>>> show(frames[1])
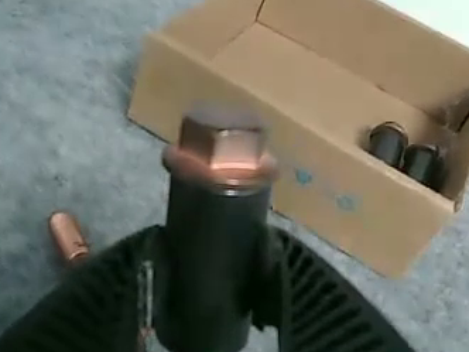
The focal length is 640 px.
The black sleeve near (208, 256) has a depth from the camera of 11.5 centimeters.
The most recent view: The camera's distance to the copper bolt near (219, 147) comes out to 10.6 centimeters.
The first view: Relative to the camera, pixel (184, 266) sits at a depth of 11.7 centimeters.
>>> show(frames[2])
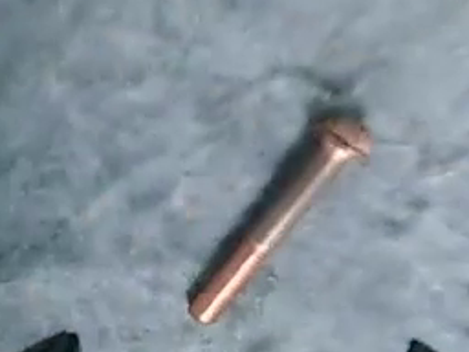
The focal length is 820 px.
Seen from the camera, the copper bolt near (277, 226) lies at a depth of 24.3 centimeters.
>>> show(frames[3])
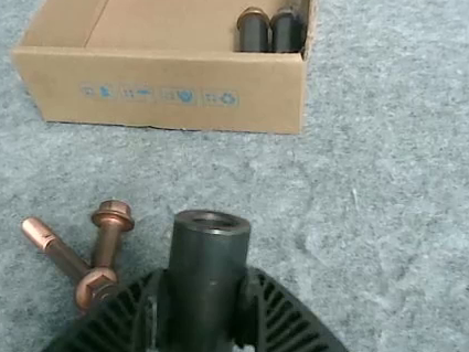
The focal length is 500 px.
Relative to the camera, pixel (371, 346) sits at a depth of 19.6 centimeters.
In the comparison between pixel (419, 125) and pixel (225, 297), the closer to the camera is pixel (225, 297).
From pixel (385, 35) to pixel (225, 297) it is 24.7 centimeters.
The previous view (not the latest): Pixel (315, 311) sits 25.3 centimeters from the camera.
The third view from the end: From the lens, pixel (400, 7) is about 44.8 centimeters away.
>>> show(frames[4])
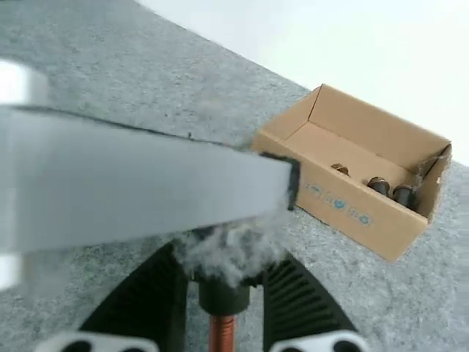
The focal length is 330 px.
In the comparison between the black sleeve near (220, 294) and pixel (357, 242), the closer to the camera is the black sleeve near (220, 294).
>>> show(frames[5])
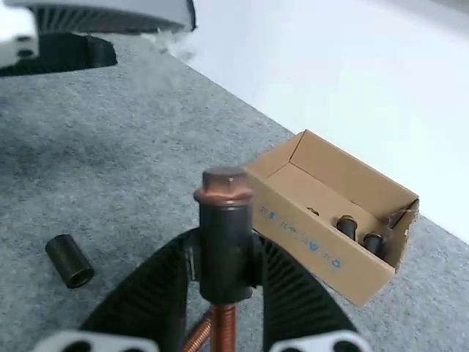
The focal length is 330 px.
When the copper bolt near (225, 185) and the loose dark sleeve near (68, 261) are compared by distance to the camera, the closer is the copper bolt.
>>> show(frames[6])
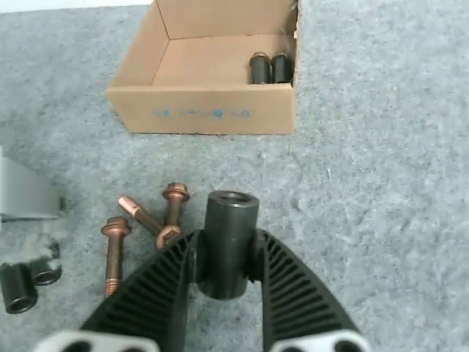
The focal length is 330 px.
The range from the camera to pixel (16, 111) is 35.5 centimeters.
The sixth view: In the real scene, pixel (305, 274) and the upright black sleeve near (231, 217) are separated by 3.1 centimeters, point to point.
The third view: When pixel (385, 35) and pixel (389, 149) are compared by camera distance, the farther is pixel (385, 35).
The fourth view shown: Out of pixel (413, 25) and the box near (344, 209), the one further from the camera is pixel (413, 25).
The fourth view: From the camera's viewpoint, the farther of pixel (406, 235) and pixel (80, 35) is pixel (80, 35).
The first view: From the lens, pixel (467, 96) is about 37.4 centimeters away.
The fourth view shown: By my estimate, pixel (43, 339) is 17.8 centimeters from the camera.
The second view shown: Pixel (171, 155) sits 24.5 centimeters from the camera.
